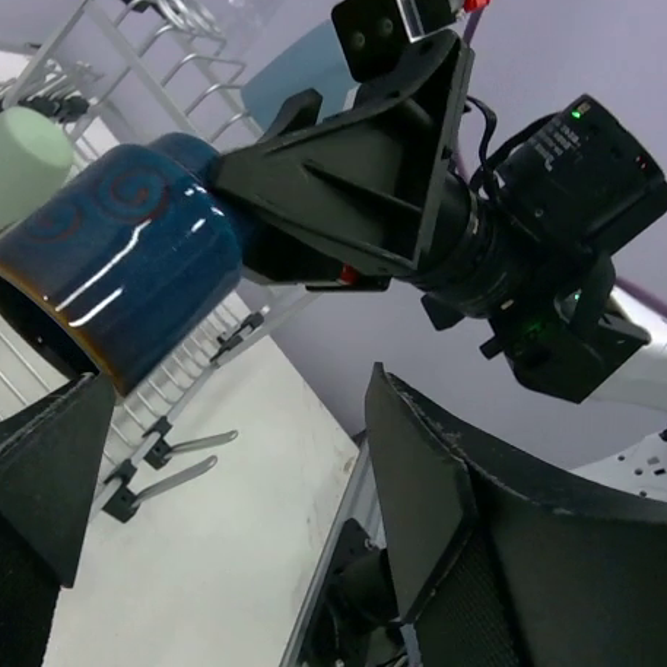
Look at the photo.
Question: Advising a photographer using on-camera flash on two matching objects: which risks being overexposed, the dark blue mug or the pale green tumbler? Return JSON.
Answer: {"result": "the dark blue mug"}

Question: If the camera moved only as far as the dark blue mug is away, would it still fall short of the pale green tumbler? Return JSON.
Answer: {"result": "yes"}

Question: Sweeping a vertical line from the image's left edge toward its right, would it reach the pale green tumbler before the dark blue mug? Return JSON.
Answer: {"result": "yes"}

Question: Someone meant to say 'the right one' of the dark blue mug and the pale green tumbler, as the camera sees them, but said 'the left one' by mistake. Which did they intend, the dark blue mug or the pale green tumbler? Return JSON.
Answer: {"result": "the dark blue mug"}

Question: With a gradient filter shading the lower part of the frame, which of the pale green tumbler or the dark blue mug receives heavier shading? Return JSON.
Answer: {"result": "the dark blue mug"}

